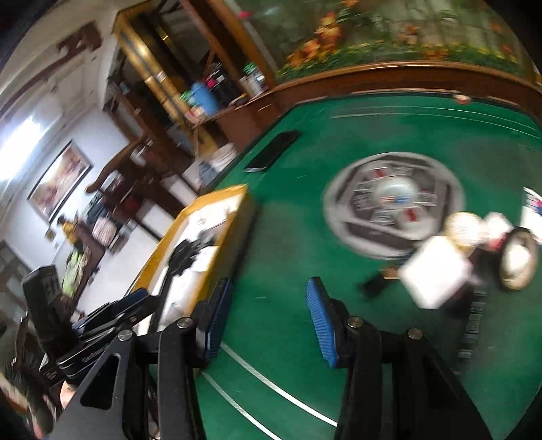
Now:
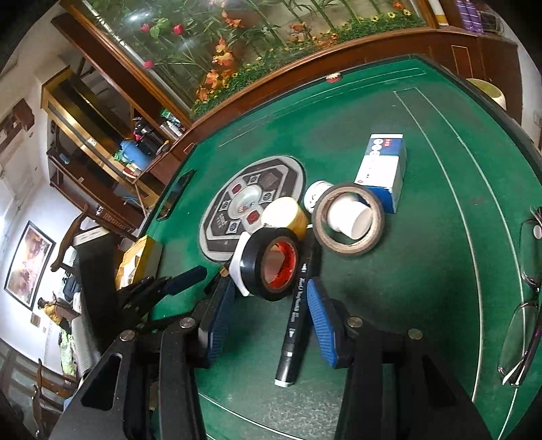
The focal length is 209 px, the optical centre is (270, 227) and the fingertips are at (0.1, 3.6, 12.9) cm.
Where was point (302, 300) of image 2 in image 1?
[477, 322]
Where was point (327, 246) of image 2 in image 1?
[502, 277]
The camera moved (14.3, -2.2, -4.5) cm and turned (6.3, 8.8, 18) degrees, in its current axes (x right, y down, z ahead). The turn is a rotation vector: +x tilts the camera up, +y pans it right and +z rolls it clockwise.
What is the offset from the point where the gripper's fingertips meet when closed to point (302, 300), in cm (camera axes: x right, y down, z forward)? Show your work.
Match in image 1: (477, 322)
Lens distortion: too large to triangulate
Depth ≈ 15.6 cm
Right of the camera ≈ 2.5 cm
Down from the camera ≈ 5.8 cm
From the fingertips = (right, down, depth) − fingertips = (2.5, 5.8, 15.6) − (0.1, 3.6, 12.9) = (2.4, 2.2, 2.7) cm
Between the fingers? no
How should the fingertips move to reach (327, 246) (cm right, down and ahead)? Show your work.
Match in image 1: (502, 277)
Lens distortion: too large to triangulate
Depth ≈ 16.0 cm
Right of the camera = (x − centre x) × depth ÷ focal length = (327 − 270) × 16.0 ÷ 209 = 4.4 cm
Down from the camera = (y − centre y) × depth ÷ focal length = (246 − 227) × 16.0 ÷ 209 = 1.5 cm
From the fingertips = (right, down, depth) − fingertips = (4.4, 1.5, 16.0) − (0.1, 3.6, 12.9) = (4.3, -2.1, 3.1) cm
Between the fingers? no
